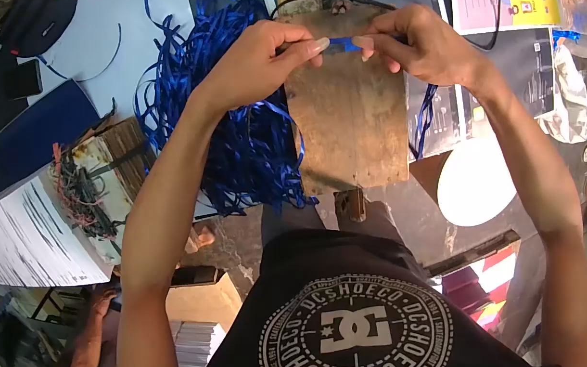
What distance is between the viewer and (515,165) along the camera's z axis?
262 millimetres

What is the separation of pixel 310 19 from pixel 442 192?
743 millimetres

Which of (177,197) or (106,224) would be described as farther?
(106,224)

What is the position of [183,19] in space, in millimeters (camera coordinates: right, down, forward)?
(-184, -258, 400)

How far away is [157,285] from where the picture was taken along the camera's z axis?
0.290 meters

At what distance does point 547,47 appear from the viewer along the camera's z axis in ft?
1.328

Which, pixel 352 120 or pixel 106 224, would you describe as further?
pixel 106 224

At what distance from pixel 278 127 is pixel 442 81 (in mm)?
273

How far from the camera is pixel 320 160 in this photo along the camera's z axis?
40.1 cm

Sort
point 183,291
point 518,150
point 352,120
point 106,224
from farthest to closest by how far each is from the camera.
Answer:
point 183,291
point 106,224
point 352,120
point 518,150

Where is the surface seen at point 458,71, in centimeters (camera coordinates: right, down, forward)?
(15.0, -9.8, 22.3)

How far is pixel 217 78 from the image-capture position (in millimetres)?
243

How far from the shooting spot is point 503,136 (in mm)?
252

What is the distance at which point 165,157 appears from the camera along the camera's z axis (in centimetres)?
26.4

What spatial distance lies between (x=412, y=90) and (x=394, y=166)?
160 mm

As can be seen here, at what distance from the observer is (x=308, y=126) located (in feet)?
1.248

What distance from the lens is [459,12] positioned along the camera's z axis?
386 mm

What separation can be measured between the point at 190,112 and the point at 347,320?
0.872 feet

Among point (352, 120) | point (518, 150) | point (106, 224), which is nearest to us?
point (518, 150)

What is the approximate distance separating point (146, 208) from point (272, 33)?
0.211 meters

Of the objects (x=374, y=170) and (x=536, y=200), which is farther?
(x=374, y=170)

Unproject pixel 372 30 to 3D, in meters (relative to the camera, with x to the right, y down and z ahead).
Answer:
(0.079, -0.150, 0.257)

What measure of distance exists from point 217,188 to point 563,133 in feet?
4.339
